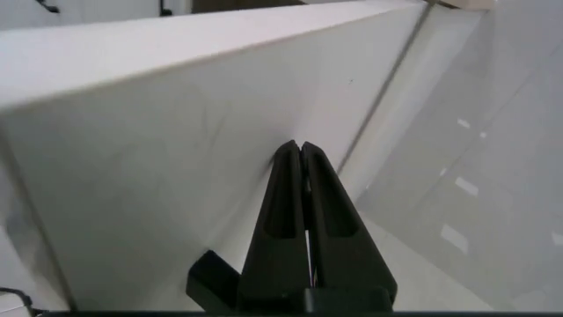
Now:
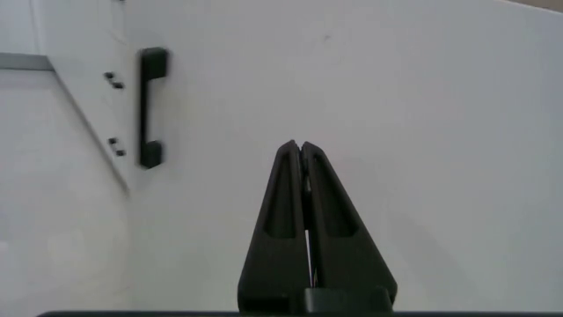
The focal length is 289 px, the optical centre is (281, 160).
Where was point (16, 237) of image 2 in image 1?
out of view
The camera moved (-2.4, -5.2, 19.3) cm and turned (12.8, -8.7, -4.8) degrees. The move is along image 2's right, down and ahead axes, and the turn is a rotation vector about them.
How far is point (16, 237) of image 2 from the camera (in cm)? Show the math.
Match in image 1: out of view, so can't triangulate
Estimated depth ~ 80.0 cm
